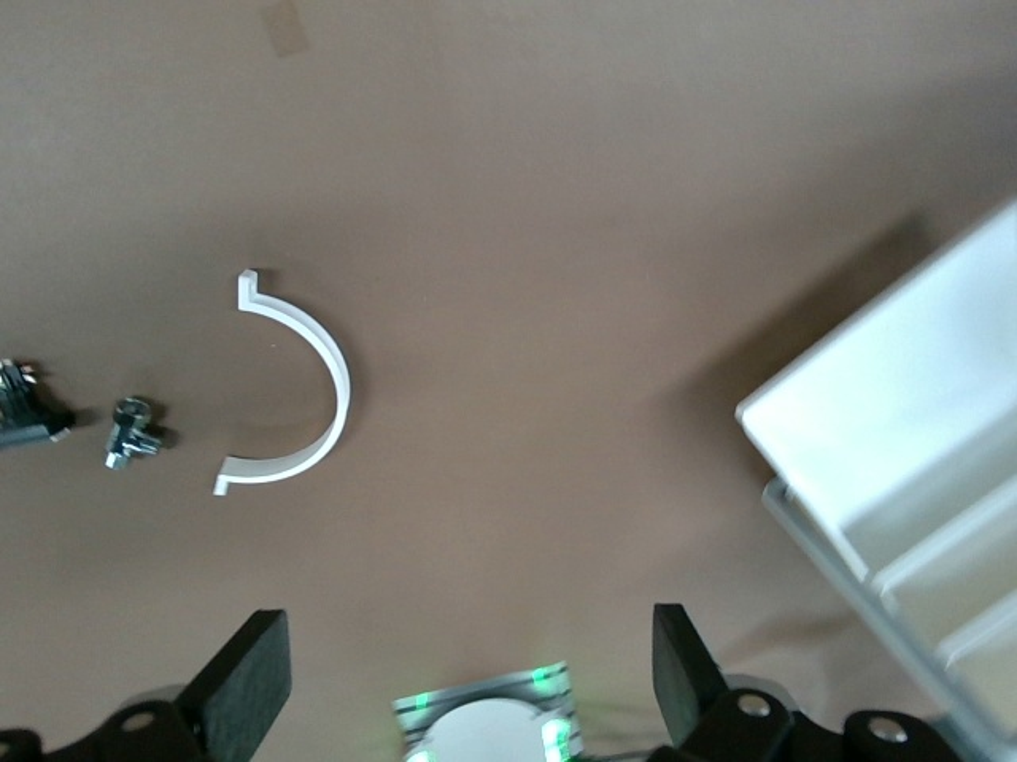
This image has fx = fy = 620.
object length the screw @ column 132, row 434 - 0.050 m
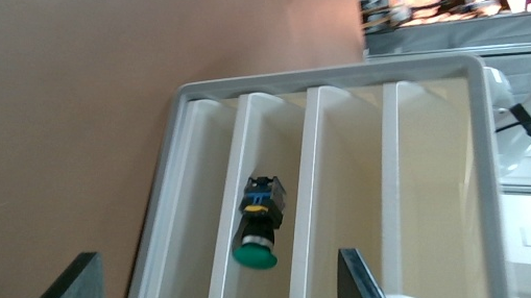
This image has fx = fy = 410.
object length the button @ column 256, row 227 - 0.082 m
